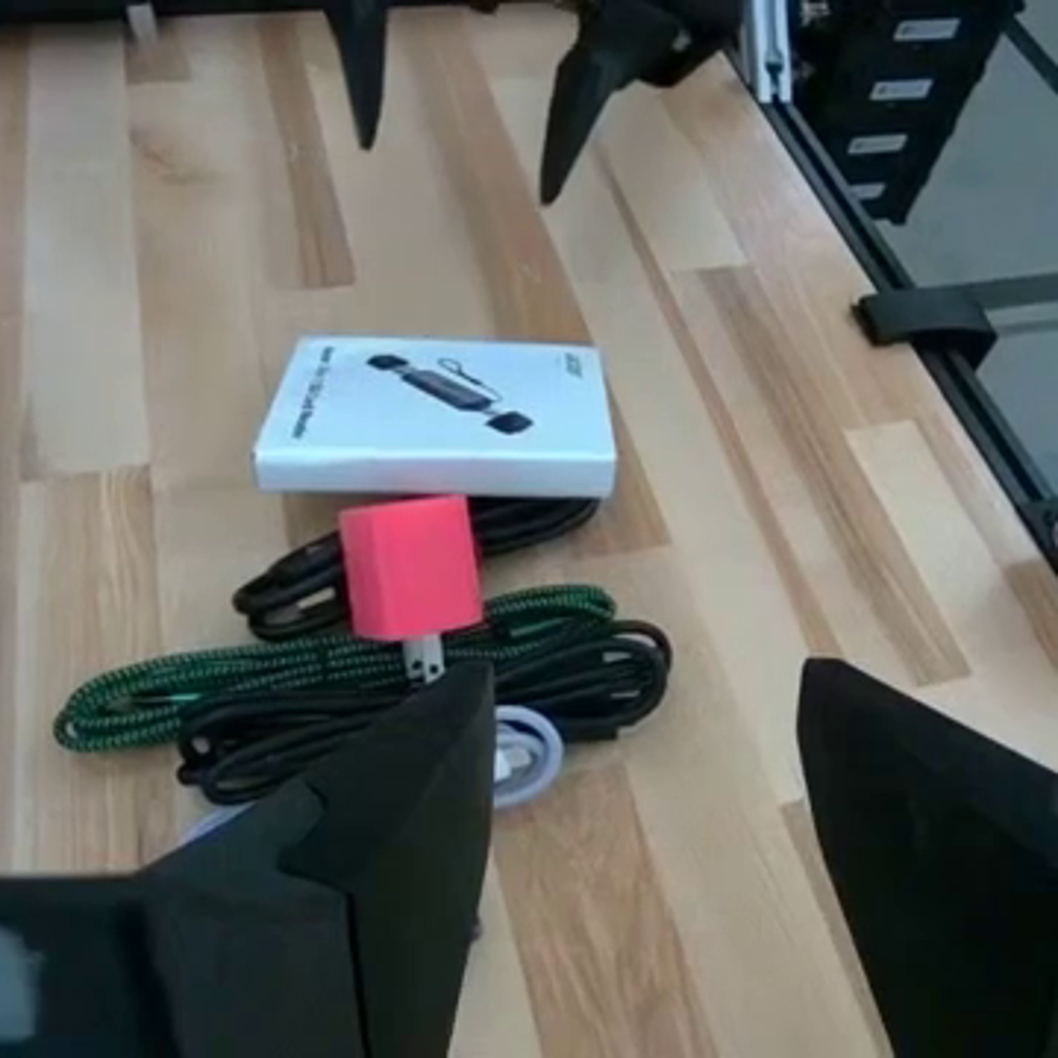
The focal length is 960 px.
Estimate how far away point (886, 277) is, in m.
0.447
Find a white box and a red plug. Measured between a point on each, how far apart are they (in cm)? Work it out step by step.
White box: pixel (404, 412), depth ≈ 32.4 cm
Red plug: pixel (409, 556), depth ≈ 27.2 cm
Offset in the image plane ≈ 4.9 cm
Depth offset = 32.4 − 27.2 = 5.2 cm
Total distance = √(offset in the image plane² + depth offset²) = √(4.9² + 5.2²) = 7.1 cm
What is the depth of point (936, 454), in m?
0.389
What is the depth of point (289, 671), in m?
0.290
